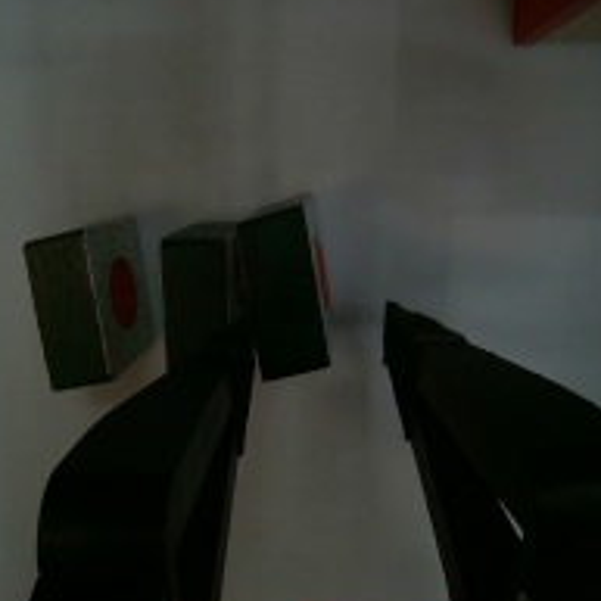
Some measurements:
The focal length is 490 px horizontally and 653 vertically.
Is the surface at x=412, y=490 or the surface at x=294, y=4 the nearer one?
The surface at x=294, y=4.
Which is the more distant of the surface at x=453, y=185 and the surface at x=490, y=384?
The surface at x=453, y=185.
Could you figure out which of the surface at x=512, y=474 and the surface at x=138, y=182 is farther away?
The surface at x=138, y=182.
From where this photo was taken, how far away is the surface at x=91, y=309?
Approx. 149mm.
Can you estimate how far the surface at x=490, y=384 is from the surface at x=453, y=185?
Approx. 86mm.
